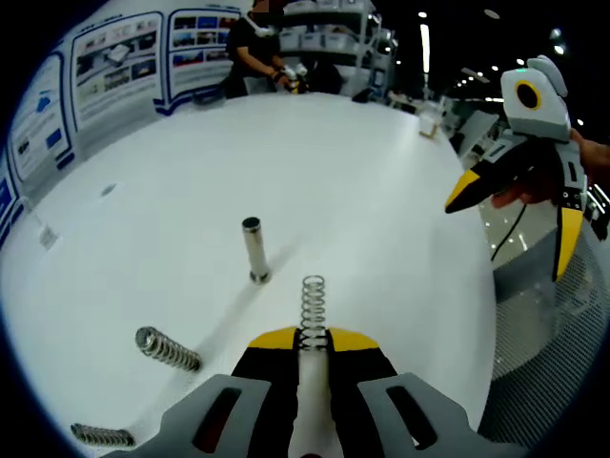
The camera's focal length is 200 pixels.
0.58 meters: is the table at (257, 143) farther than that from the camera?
No.
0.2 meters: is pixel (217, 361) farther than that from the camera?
No.
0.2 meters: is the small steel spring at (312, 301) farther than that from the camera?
No.
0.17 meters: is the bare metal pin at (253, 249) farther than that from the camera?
No.
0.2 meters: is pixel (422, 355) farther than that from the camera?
No.
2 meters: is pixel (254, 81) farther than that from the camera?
No.
